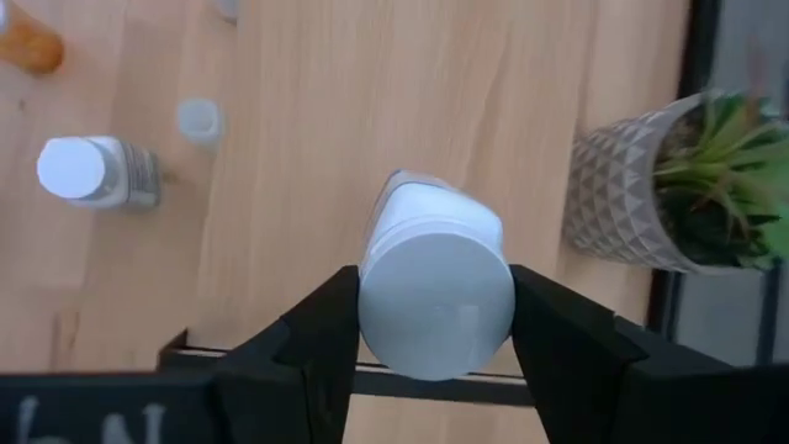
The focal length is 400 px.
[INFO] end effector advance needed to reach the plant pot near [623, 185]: 0.19 metres.
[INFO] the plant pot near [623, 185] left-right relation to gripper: Right.
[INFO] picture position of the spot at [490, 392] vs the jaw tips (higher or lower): Lower.
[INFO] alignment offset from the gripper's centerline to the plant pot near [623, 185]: 0.16 metres to the right / 0.02 metres down.
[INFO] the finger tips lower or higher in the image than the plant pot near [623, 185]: Lower.
